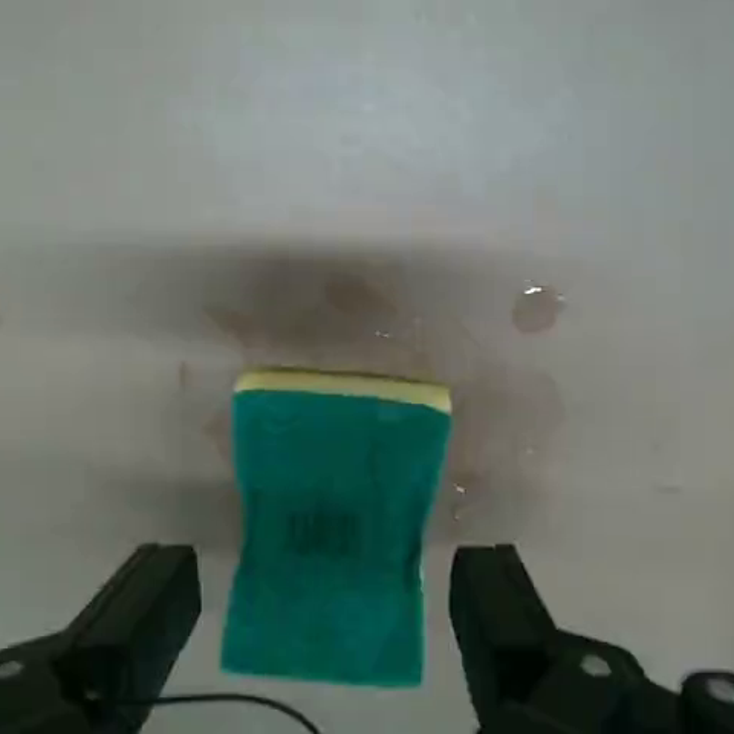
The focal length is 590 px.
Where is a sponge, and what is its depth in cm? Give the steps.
Position in the image: (340, 451)
Edge pixels: (320, 679), (344, 374)
Apparent span = sqrt((344 - 320)**2 + (679 - 374)**2) = 306 px
Physical span ~ 10.1 cm
Distance from the camera = focal length * physical span / apparent span = 590 * 10.1 / 306 = 19.5 cm
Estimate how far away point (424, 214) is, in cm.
19.0
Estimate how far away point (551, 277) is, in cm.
19.6
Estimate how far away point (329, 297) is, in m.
0.197
